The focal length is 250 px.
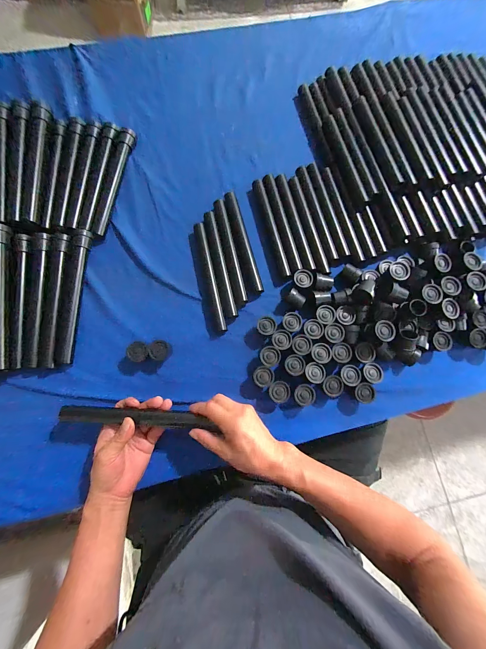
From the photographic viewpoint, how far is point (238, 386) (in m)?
0.44

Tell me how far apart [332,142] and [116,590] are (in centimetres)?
84.3

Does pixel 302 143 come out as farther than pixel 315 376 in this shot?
Yes

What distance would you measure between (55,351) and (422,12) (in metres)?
1.22

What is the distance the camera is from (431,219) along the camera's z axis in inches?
19.23

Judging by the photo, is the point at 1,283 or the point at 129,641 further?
the point at 1,283

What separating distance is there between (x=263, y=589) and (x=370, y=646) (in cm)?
9.7

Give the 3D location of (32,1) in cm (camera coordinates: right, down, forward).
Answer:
(-122.9, -188.8, 145.8)

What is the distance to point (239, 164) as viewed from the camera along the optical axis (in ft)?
1.76

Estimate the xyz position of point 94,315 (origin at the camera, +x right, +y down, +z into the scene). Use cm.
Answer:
(-26.7, -1.6, 44.9)

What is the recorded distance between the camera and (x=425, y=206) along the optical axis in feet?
1.62

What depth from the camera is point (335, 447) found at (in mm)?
525

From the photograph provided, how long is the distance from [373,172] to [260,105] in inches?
12.34

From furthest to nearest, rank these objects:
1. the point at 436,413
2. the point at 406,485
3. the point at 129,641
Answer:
the point at 406,485, the point at 436,413, the point at 129,641

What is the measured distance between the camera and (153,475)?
40.1cm

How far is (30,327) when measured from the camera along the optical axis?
0.43 metres

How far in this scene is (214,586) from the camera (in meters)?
0.25

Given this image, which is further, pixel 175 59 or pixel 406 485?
pixel 406 485

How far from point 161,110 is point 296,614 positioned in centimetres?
84.1

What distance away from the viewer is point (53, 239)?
0.46 metres

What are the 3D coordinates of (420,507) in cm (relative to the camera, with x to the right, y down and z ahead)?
(71.2, 73.5, 100.3)

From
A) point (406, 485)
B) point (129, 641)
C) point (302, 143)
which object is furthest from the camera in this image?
point (406, 485)

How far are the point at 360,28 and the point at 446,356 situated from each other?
83.0cm
